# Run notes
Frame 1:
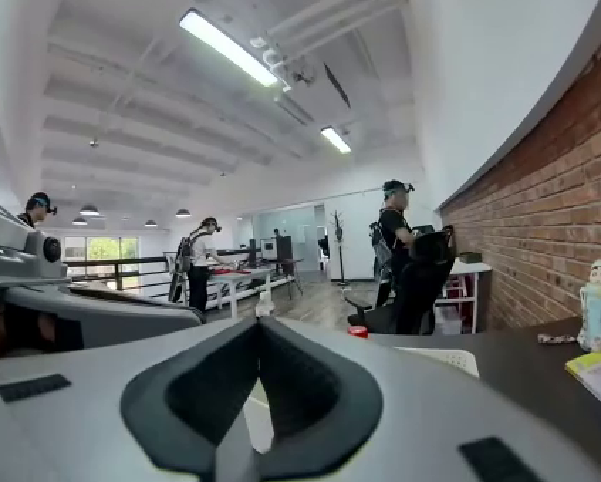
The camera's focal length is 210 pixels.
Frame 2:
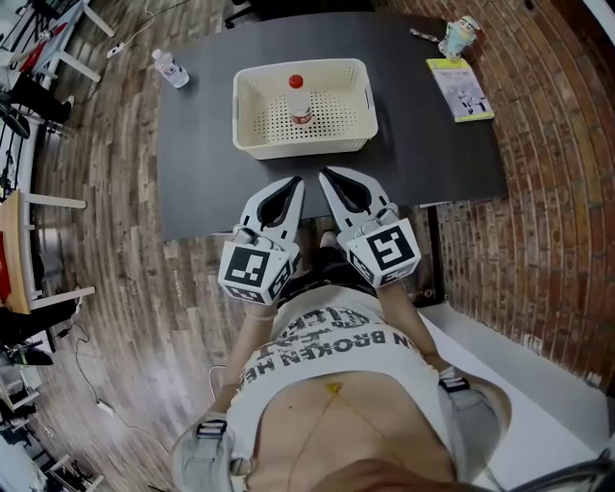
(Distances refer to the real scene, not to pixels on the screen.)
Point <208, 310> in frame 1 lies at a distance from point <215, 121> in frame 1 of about 365 cm.
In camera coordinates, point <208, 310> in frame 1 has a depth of 358 cm.
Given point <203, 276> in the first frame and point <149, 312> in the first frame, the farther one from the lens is point <203, 276> in the first frame.
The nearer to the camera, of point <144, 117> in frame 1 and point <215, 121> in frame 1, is point <144, 117> in frame 1.
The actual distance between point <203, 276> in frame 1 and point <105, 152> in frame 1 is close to 419 cm.
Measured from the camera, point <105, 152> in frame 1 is 348 cm away.
